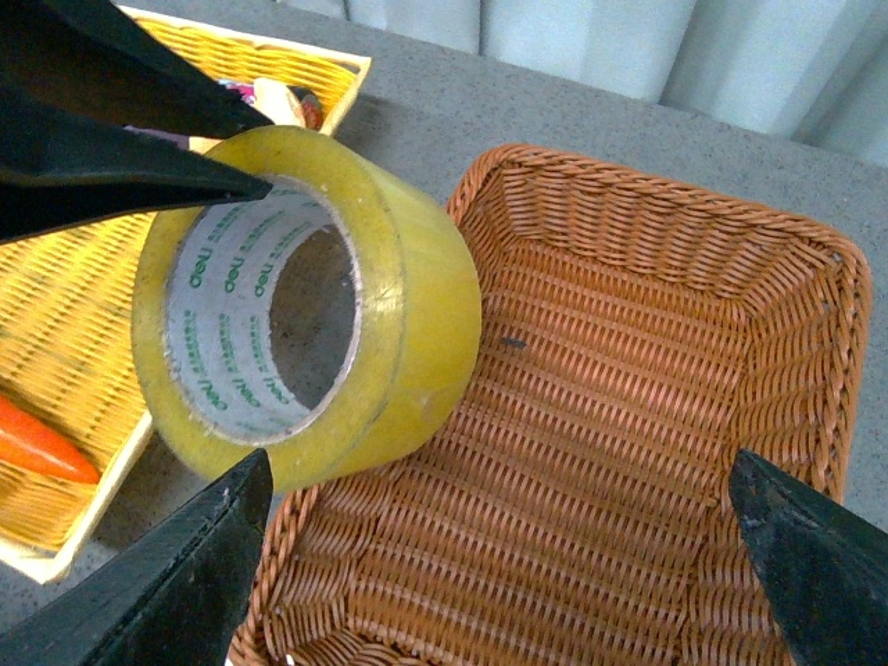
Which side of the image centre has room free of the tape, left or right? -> right
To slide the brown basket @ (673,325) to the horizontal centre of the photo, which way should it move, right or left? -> left
